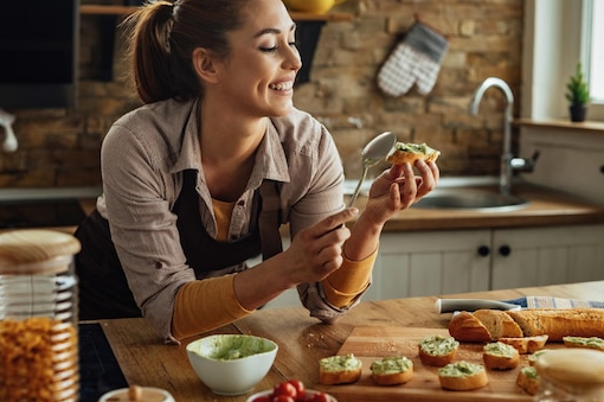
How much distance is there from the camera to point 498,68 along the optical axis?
158 inches

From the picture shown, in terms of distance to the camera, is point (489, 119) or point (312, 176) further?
point (489, 119)

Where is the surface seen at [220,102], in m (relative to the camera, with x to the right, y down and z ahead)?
(-0.18, -0.21, 2.09)

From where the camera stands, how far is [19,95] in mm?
3303

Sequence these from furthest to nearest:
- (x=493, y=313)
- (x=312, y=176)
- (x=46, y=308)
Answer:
1. (x=312, y=176)
2. (x=493, y=313)
3. (x=46, y=308)

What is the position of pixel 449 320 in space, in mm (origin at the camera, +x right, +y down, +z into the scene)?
(305, 247, 1980)

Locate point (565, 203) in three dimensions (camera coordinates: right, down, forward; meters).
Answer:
(0.99, 0.01, 3.57)

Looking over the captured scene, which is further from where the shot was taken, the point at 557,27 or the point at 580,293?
the point at 557,27

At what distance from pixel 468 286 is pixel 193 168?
1589mm

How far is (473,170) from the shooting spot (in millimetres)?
4056

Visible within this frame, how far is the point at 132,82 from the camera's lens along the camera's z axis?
7.45ft

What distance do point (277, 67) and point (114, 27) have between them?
1.55m

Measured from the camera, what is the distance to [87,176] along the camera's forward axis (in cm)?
356

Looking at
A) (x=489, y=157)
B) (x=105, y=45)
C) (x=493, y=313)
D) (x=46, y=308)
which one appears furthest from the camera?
(x=489, y=157)

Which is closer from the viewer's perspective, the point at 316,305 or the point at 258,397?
the point at 258,397

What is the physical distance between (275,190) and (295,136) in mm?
130

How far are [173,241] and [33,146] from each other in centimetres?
171

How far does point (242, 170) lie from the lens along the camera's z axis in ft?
7.12

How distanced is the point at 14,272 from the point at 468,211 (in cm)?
231

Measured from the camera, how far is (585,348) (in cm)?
169

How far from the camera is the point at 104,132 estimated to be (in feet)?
11.6

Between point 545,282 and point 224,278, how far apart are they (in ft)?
6.17

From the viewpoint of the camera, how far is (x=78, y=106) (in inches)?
138
